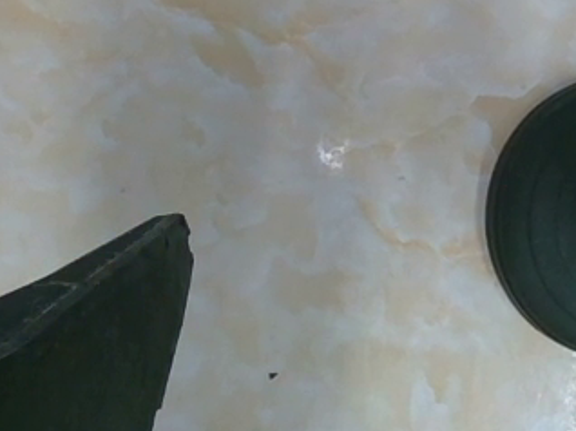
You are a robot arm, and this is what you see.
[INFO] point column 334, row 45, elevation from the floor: 0 mm.
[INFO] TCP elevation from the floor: 144 mm.
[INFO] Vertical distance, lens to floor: 291 mm.
